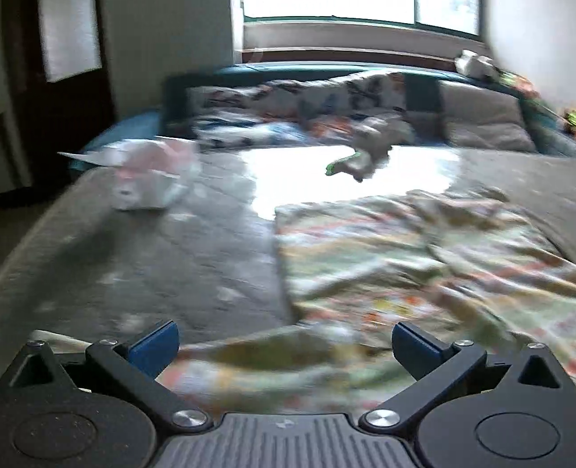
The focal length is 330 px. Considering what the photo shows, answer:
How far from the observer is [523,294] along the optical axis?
252 mm

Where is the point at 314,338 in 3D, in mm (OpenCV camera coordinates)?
(18, 71, 218)

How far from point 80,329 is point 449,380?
278 mm

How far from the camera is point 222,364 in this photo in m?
0.208

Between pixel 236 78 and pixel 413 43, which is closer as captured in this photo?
pixel 236 78

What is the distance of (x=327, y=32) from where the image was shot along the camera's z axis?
6.803 ft

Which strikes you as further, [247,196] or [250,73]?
[250,73]

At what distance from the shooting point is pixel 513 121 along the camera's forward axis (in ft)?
5.294

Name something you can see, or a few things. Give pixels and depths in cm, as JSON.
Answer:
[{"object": "soft toy", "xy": [361, 152], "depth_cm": 49.8}, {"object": "tissue pack", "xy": [146, 179], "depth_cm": 38.2}, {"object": "grey star-quilted bed", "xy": [142, 259], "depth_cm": 31.9}]

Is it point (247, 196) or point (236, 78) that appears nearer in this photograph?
point (247, 196)

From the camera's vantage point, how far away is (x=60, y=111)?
183.0 cm

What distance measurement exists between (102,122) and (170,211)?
1983mm

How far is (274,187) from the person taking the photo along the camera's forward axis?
446 millimetres

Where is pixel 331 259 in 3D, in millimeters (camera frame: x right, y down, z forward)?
(41, 23, 305)

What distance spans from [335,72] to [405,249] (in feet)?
5.292

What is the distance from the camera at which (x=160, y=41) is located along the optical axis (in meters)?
1.563

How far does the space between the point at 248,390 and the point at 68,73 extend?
2588mm

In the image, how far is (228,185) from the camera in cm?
45.7
